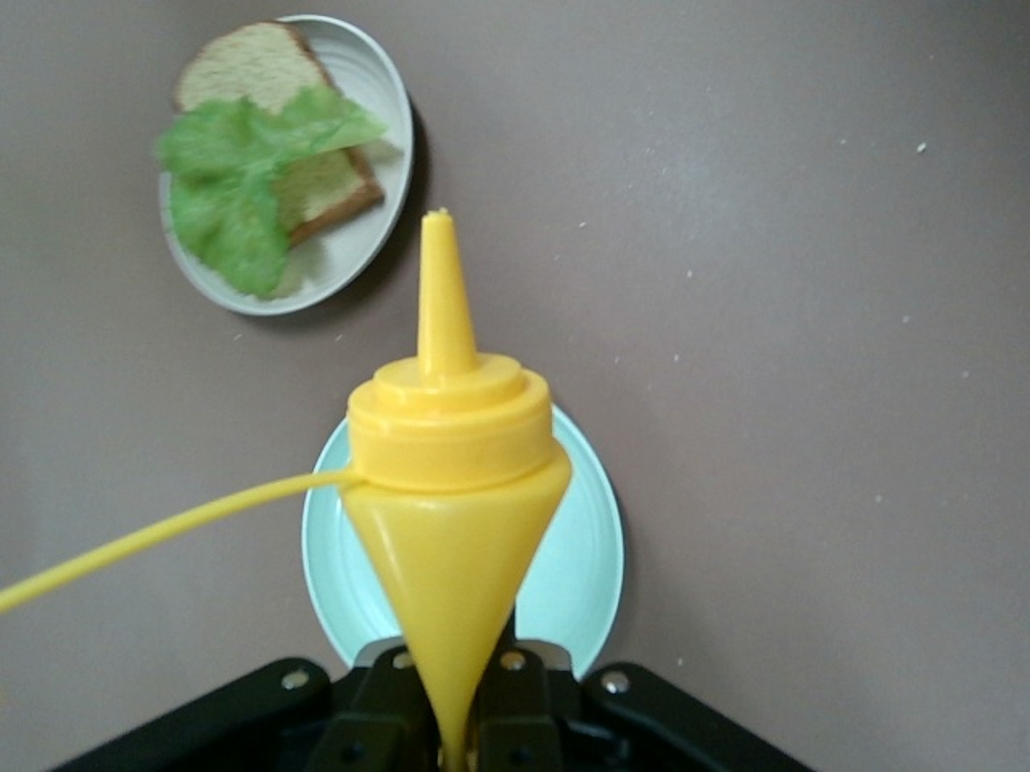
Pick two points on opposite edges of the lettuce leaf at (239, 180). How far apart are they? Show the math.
Physical size ≈ 13.4 cm
Edge pixels: (191, 251), (303, 90)
Size in pixels = √((303 - 191)² + (251 - 90)²) = 196 px
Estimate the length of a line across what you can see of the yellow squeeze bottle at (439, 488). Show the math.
Physical size ≈ 3.7 cm
Edge pixels: (352, 457), (546, 527)
Size in pixels = √((546 - 352)² + (527 - 457)²) = 206 px
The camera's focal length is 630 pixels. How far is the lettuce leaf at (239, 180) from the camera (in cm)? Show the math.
Distance = focal length × physical size / size in pixels = 630 × 13.4 / 196 = 43.1 cm
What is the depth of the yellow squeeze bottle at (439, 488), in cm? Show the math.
Distance = focal length × physical size / size in pixels = 630 × 3.7 / 206 = 11.3 cm
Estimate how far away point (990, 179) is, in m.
0.300
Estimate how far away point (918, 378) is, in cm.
30.5
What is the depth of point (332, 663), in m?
0.404
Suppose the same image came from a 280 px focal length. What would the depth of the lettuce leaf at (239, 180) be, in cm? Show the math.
Distance = focal length × physical size / size in pixels = 280 × 13.4 / 196 = 19.1 cm
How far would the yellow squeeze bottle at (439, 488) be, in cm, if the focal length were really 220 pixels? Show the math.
Distance = focal length × physical size / size in pixels = 220 × 3.7 / 206 = 4.0 cm
